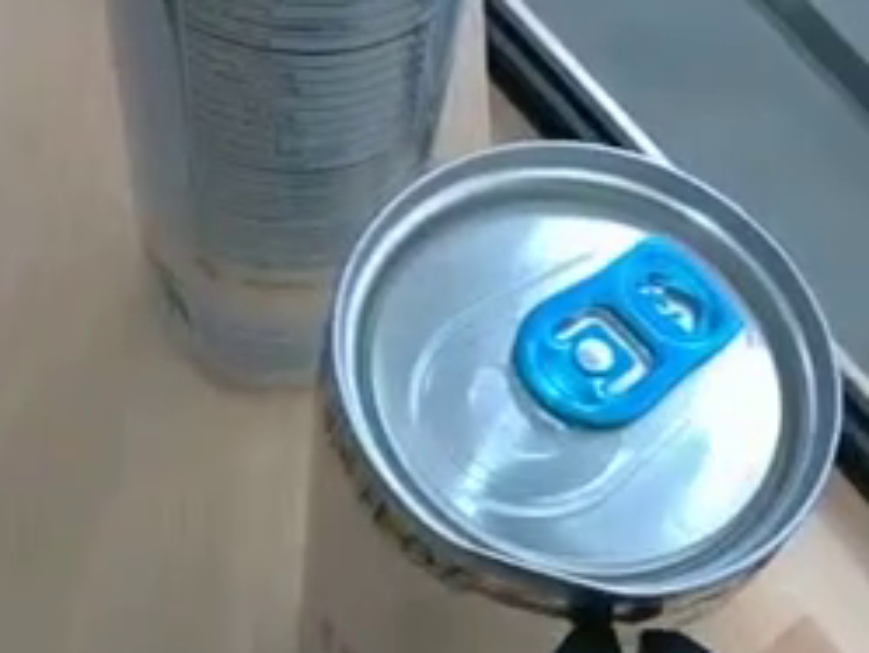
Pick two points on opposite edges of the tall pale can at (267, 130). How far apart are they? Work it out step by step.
True size ≈ 5.0 cm
Endpoints: (127, 130), (437, 130)
Apparent size = 437 - 127 = 310 px
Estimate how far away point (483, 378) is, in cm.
11.5
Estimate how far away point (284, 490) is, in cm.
24.3
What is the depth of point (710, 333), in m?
0.12
